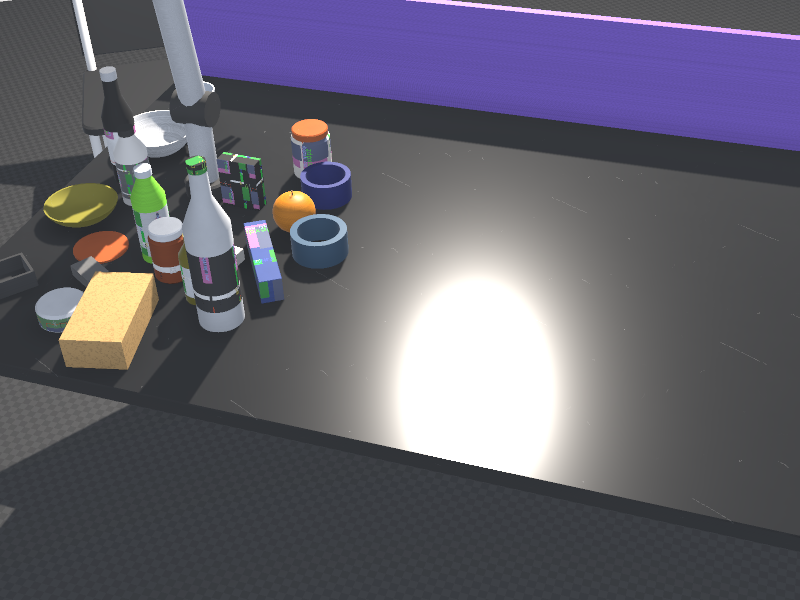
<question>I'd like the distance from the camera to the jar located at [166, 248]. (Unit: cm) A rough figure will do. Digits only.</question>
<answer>186</answer>
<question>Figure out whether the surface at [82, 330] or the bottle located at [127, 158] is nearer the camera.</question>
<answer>surface at [82, 330]</answer>
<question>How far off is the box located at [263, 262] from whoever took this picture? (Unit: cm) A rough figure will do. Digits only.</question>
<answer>188</answer>
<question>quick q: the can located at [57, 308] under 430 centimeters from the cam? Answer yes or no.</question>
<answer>Yes.</answer>
